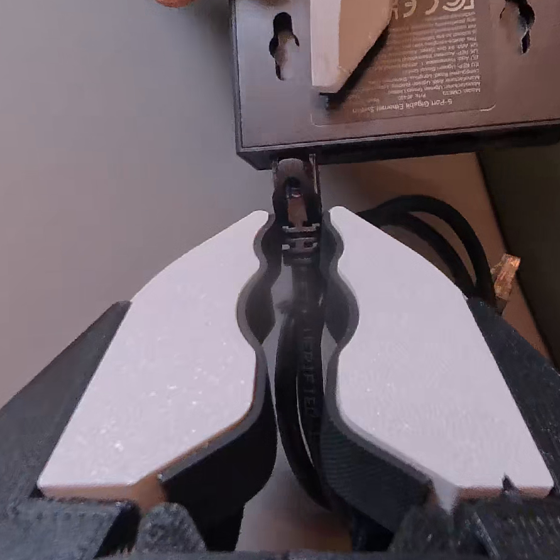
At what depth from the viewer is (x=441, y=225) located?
0.235 metres

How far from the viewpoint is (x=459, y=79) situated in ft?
0.390

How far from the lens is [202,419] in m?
0.074

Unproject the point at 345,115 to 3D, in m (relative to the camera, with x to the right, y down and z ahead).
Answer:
(0.017, -0.042, 0.124)

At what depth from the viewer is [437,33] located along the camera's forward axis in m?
0.119

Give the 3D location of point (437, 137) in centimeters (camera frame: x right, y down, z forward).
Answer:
(4.0, -3.6, 12.4)

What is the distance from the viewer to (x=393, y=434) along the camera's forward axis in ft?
0.233

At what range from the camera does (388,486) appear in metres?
0.070

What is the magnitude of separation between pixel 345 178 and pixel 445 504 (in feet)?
0.567

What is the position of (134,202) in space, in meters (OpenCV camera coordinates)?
(-0.048, -0.026, 0.171)

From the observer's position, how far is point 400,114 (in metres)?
0.122

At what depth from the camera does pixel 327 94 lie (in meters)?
0.124

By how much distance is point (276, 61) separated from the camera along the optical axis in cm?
12.8
